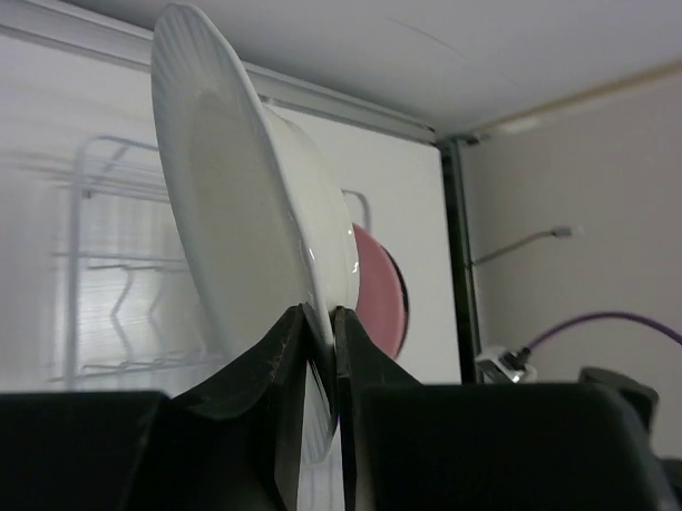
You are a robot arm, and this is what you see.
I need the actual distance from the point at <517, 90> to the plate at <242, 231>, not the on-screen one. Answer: About 75.4 centimetres apart.
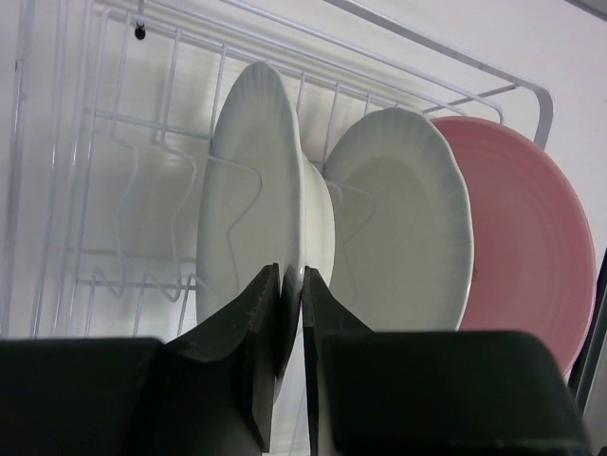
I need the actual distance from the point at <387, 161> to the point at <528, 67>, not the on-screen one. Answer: About 28.7 centimetres apart.
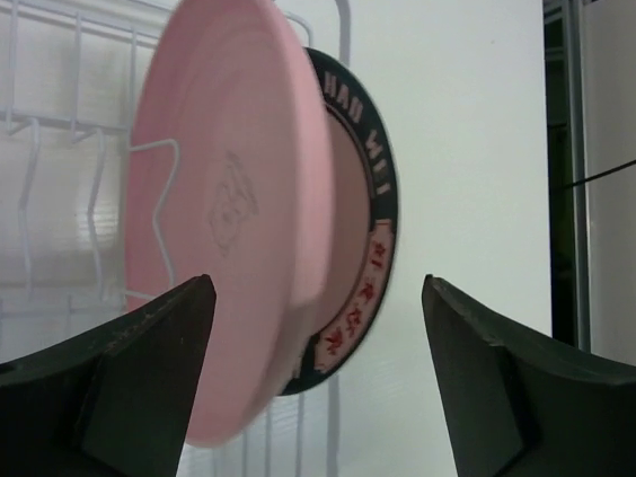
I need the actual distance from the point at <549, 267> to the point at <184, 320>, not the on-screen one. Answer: About 51.6 centimetres apart.
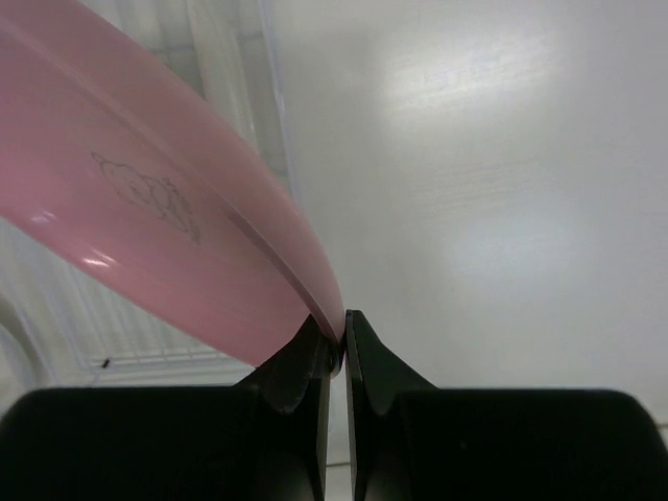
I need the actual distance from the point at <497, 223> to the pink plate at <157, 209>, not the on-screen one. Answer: About 30.7 centimetres apart.
